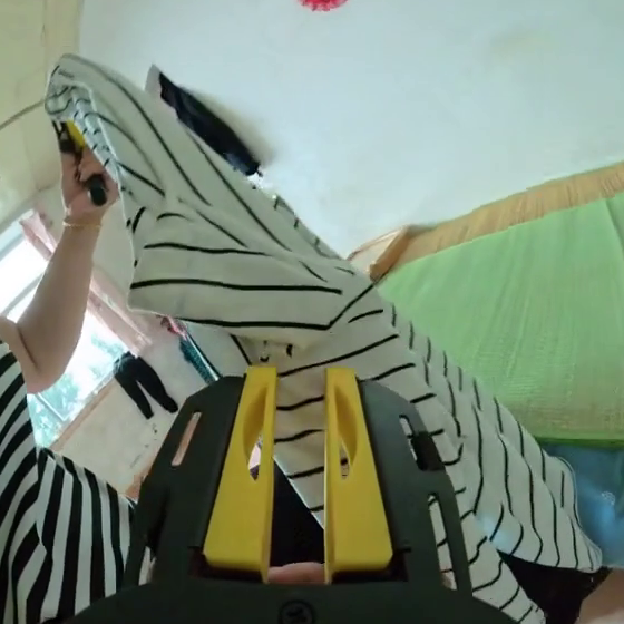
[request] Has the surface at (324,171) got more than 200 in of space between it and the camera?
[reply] no
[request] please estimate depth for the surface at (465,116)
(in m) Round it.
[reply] 1.77 m
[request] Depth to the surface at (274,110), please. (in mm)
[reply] 2495 mm
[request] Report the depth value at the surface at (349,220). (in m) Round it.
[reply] 2.93 m
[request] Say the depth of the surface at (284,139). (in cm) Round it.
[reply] 267 cm
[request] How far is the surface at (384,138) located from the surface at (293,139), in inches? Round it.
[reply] 33 in
